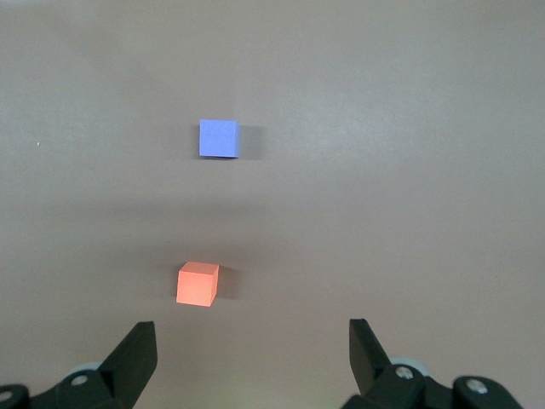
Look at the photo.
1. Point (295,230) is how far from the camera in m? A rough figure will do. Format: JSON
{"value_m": 0.63}
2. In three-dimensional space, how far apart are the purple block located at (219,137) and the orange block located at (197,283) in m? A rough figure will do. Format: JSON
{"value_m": 0.26}
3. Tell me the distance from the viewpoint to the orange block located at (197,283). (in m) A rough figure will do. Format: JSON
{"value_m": 0.58}
